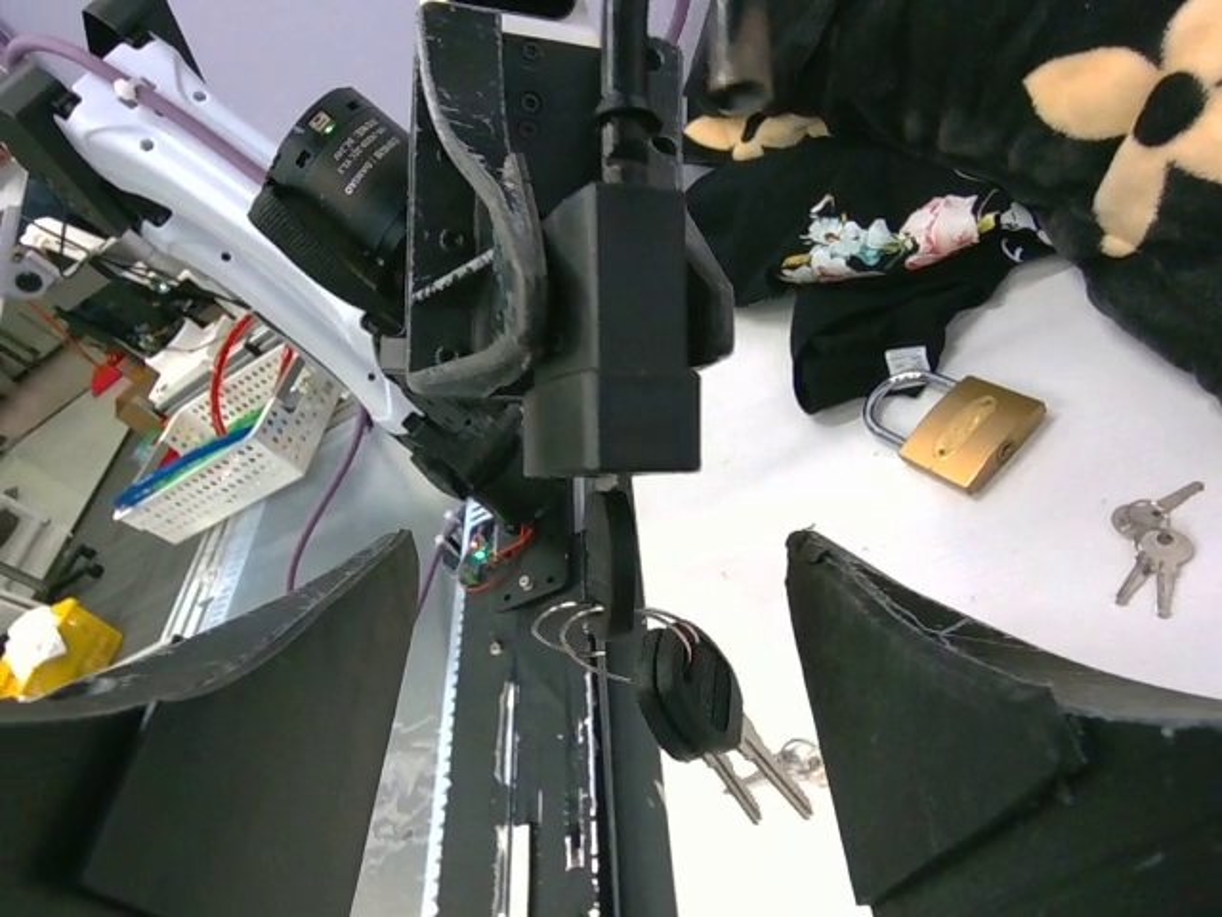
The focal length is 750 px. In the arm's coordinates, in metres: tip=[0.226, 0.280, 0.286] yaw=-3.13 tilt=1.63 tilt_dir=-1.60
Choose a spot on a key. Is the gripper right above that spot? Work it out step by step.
Key: pixel (690, 692)
Where the gripper would land: (601, 545)
Offset right in the picture ≈ 0.007 m
Offset up in the picture ≈ -0.024 m
Picture right, in the arm's axes = (cos(yaw), sin(yaw)) = (cos(-3.13), sin(-3.13)) = (-1.000, -0.012)
Picture up, in the arm's axes = (-sin(yaw), cos(yaw)) = (0.012, -1.000)
Move = offset right × picture right + offset up × picture up = 0.007 × (-1.000, -0.012) + (-0.024) × (0.012, -1.000) = (-0.007, 0.024) m
Target = tip + move = (0.226, 0.280) + (-0.007, 0.024) = (0.219, 0.304) m
Distance to move = √((-0.007)² + 0.024²) = 0.025 m
Lined up (within 0.02 m)? 0.025 ≥ 0.02, so no
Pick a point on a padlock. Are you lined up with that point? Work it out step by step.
Padlock: pixel (978, 425)
Where the gripper would land: (601, 545)
Offset right in the picture ≈ 0.096 m
Offset up in the picture ≈ 0.214 m
Picture right, in the arm's axes = (cos(yaw), sin(yaw)) = (cos(-3.13), sin(-3.13)) = (-1.000, -0.012)
Picture up, in the arm's axes = (-sin(yaw), cos(yaw)) = (0.012, -1.000)
Move = offset right × picture right + offset up × picture up = 0.096 × (-1.000, -0.012) + 0.214 × (0.012, -1.000) = (-0.093, -0.215) m
Target = tip + move = (0.226, 0.280) + (-0.093, -0.215) = (0.133, 0.065) m
Distance to move = √((-0.093)² + (-0.215)²) = 0.234 m
Lined up (within 0.02 m)? 0.234 ≥ 0.02, so no
